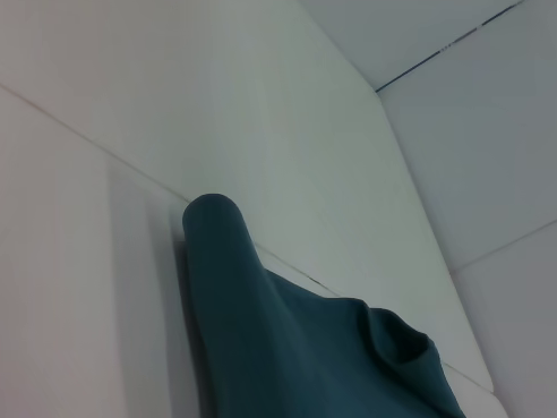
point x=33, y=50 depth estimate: 15.8 in
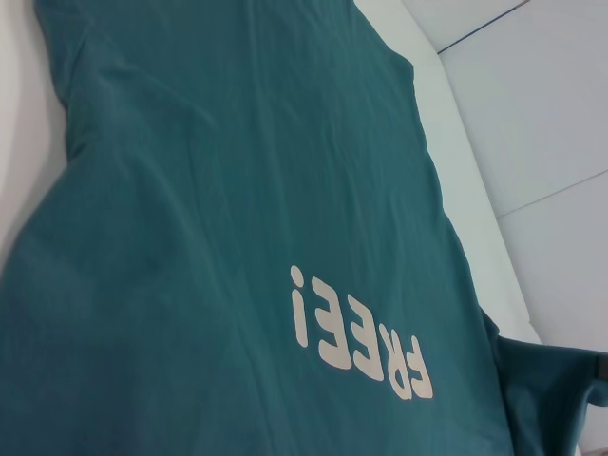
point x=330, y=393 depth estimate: 12.2 in
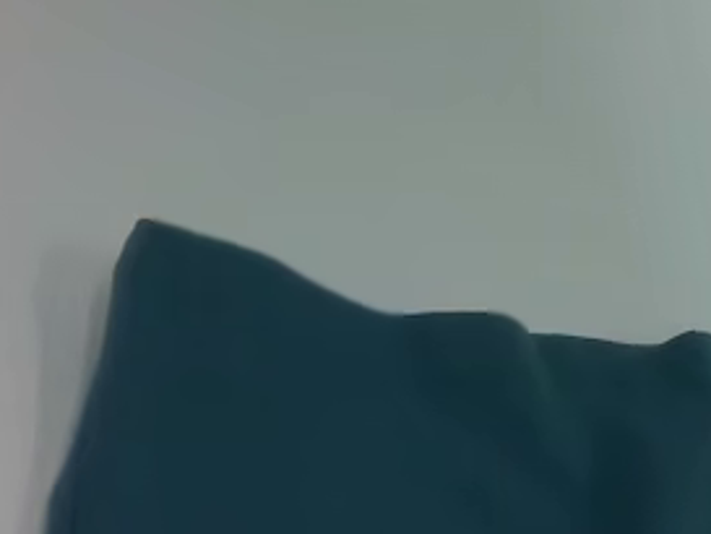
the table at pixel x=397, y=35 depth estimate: 23.9 in
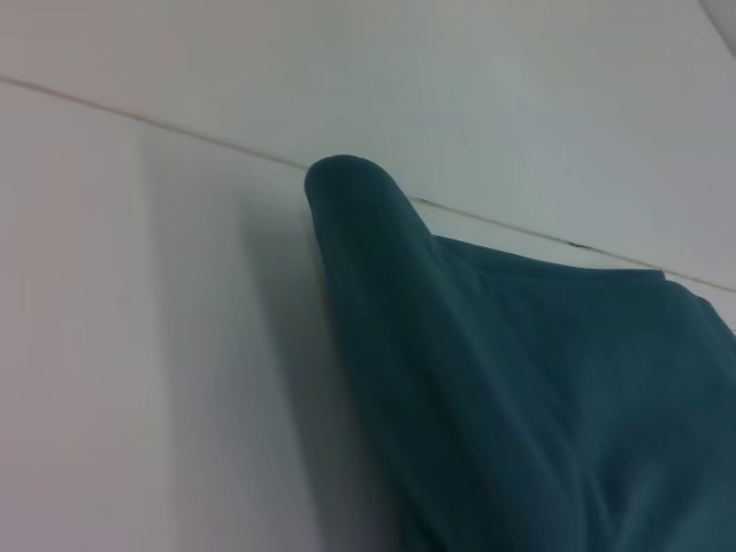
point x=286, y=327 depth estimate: 9.9 in
